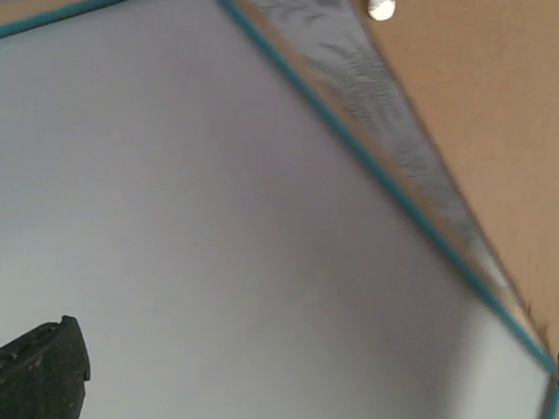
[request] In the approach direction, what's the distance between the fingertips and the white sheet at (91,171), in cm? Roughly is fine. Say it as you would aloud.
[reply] eighteen centimetres
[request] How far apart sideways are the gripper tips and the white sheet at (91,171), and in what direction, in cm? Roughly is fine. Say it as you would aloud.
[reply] twelve centimetres to the left
